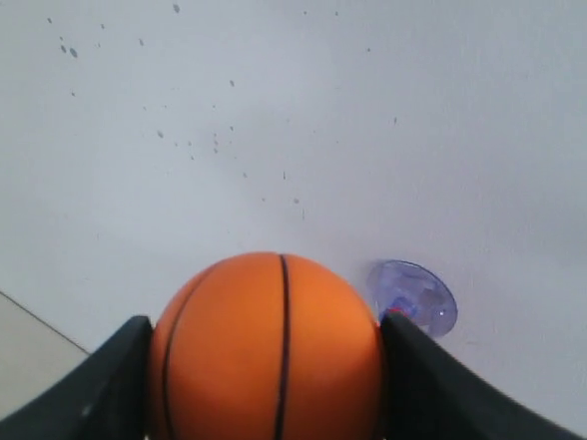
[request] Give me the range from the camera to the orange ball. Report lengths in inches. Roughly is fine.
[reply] 4 inches
